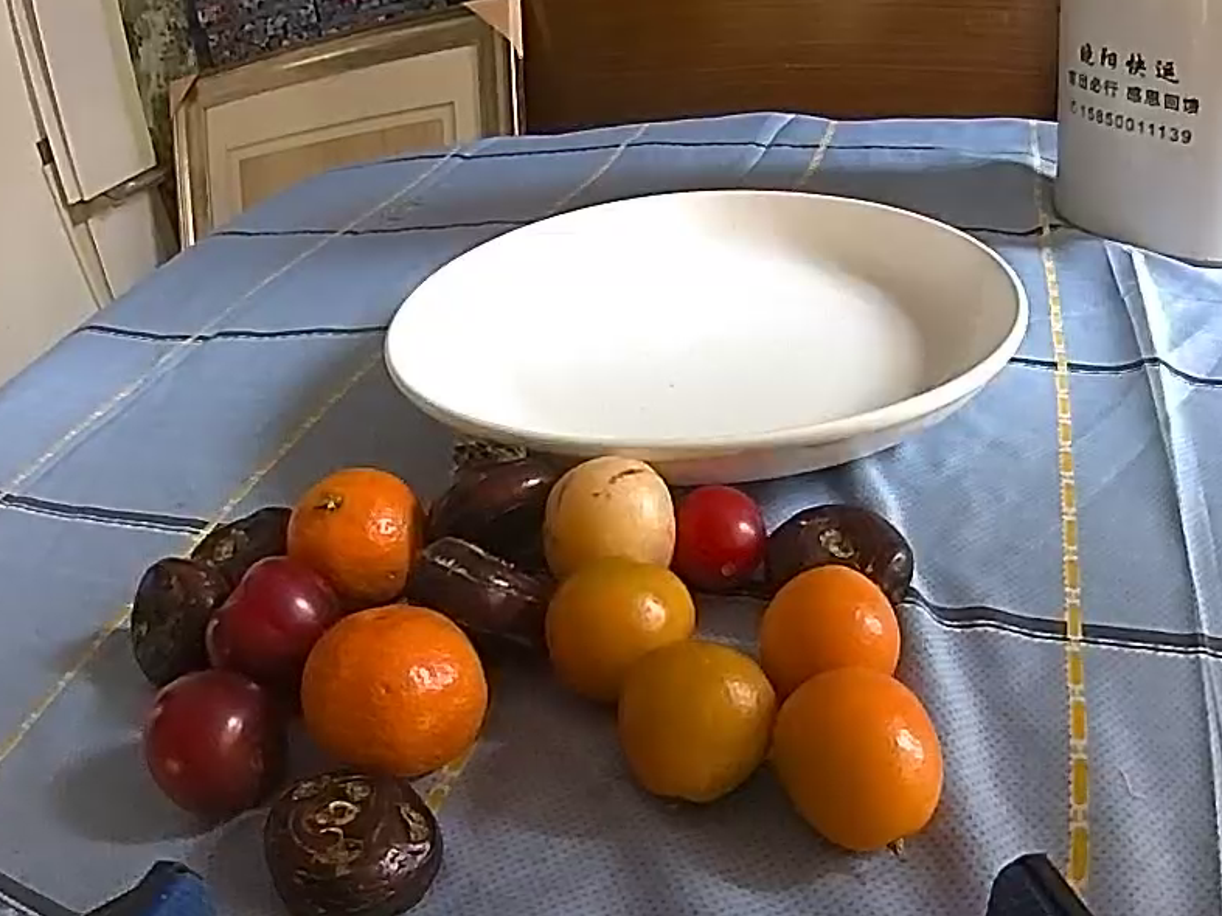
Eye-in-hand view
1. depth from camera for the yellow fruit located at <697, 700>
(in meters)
0.210 m
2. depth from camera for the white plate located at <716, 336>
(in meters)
0.397 m
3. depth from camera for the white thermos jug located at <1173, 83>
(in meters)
0.377 m
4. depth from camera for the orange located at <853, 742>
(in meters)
0.195 m
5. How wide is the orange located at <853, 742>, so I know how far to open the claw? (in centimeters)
3.4 cm
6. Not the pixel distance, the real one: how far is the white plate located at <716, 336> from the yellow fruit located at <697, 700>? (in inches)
9.1 in
